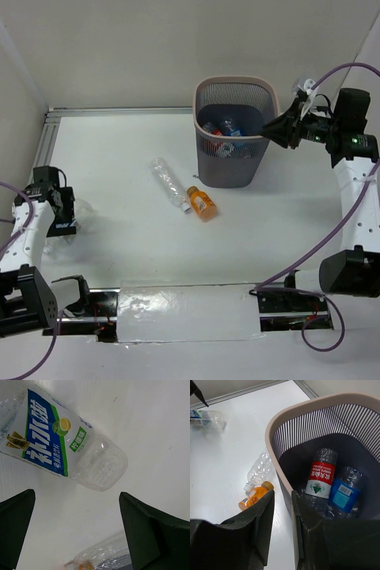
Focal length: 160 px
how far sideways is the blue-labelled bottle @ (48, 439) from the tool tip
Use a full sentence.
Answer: The sideways correction needed to align the end effector with the blue-labelled bottle @ (48, 439) is 2.2 centimetres to the left.
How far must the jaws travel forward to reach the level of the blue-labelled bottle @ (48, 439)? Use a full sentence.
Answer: The blue-labelled bottle @ (48, 439) lies ahead of the gripper tips, along the gripper axis, by 2.5 centimetres.
